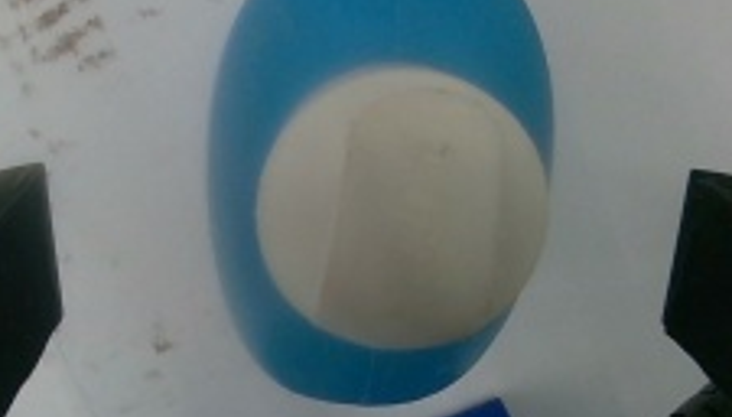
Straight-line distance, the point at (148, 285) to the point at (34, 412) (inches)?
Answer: 3.0
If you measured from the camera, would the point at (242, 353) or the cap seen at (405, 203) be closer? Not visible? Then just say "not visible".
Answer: cap seen at (405, 203)
